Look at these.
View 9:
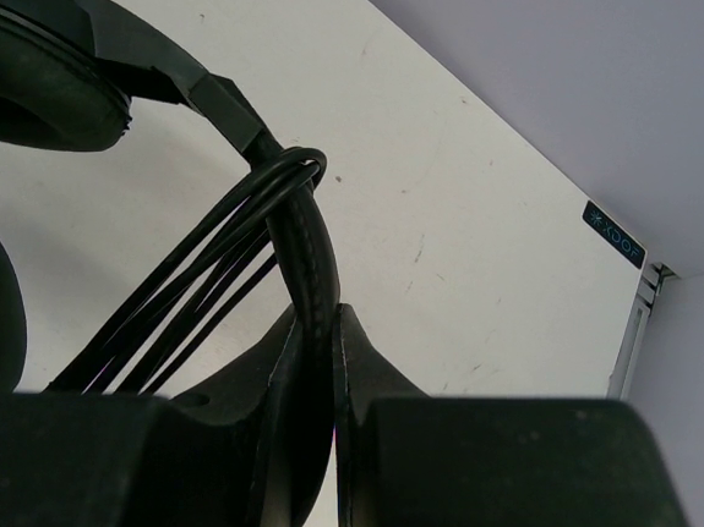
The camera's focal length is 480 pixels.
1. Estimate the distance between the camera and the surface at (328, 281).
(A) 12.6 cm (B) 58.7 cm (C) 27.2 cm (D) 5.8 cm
A
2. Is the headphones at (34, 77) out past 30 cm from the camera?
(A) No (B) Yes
A
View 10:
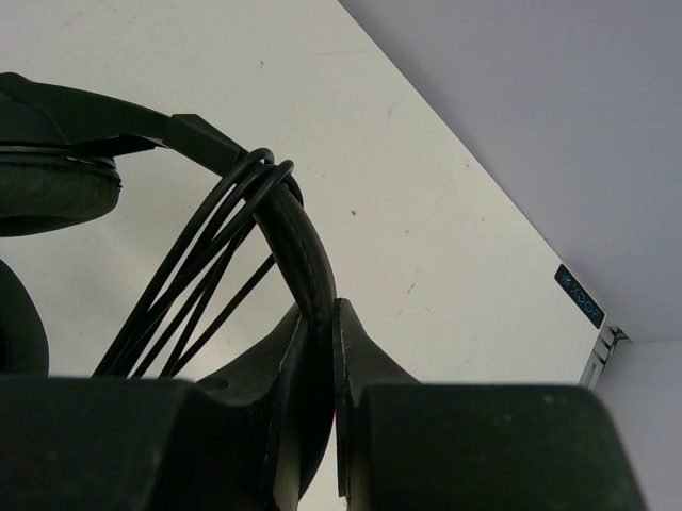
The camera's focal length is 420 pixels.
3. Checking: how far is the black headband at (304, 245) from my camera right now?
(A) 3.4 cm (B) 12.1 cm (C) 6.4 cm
B
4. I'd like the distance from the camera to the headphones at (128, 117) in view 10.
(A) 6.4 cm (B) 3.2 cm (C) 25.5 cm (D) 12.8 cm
D
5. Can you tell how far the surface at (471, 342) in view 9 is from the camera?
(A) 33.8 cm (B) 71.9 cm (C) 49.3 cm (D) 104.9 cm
C
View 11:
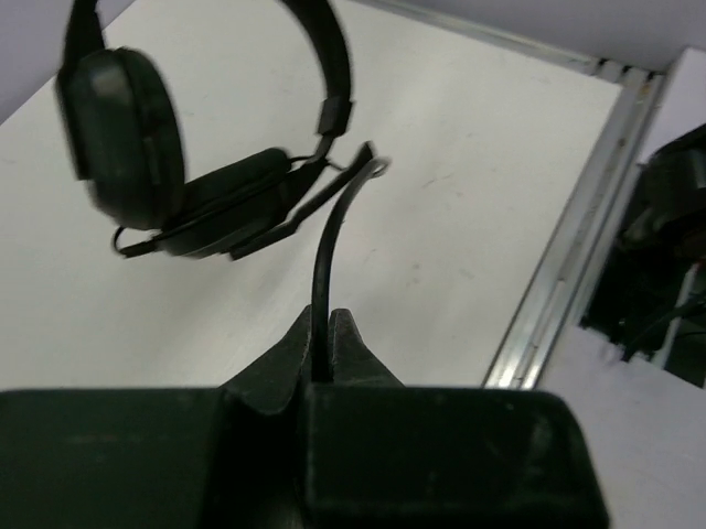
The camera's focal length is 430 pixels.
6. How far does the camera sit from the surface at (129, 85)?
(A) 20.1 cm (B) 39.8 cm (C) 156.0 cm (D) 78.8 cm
A
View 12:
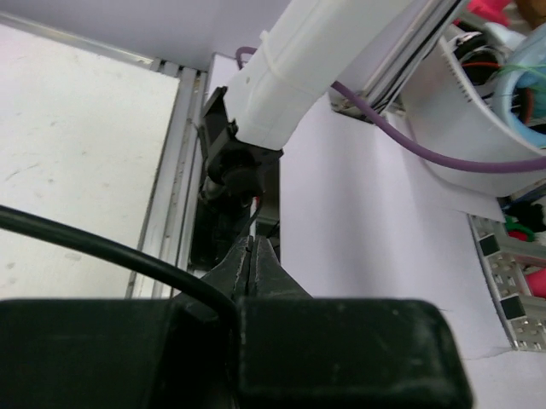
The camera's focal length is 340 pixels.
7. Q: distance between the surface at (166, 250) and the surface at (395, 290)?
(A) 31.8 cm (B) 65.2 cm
A
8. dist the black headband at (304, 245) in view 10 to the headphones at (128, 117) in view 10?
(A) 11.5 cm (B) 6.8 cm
B
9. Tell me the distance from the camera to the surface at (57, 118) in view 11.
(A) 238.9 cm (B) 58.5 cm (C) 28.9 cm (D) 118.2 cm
B
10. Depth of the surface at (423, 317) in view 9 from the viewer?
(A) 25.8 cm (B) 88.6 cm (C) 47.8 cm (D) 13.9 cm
C
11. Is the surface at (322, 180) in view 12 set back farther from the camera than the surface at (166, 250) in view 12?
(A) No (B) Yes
B
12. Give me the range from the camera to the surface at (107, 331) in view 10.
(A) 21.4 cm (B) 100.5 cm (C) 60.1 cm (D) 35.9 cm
D
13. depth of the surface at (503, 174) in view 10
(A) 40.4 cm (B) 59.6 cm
B
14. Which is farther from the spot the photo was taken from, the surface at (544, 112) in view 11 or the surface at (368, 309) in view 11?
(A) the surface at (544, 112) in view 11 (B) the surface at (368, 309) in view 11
A
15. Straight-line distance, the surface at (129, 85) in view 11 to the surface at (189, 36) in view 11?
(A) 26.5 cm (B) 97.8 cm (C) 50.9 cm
C
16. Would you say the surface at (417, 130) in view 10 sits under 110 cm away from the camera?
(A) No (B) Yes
B
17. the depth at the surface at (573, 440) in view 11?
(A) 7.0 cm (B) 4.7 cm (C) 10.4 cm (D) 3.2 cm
D
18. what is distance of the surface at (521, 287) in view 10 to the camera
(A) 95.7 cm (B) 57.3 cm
B
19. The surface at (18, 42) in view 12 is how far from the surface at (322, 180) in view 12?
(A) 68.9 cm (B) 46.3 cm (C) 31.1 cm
B
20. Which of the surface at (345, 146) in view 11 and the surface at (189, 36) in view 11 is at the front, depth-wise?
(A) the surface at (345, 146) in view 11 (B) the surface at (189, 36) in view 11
A
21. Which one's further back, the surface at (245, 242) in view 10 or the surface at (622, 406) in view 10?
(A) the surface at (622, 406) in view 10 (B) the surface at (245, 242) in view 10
A
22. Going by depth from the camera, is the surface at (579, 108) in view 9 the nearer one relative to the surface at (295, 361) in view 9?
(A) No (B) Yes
A
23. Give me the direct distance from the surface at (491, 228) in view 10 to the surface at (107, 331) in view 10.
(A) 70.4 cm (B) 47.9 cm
B
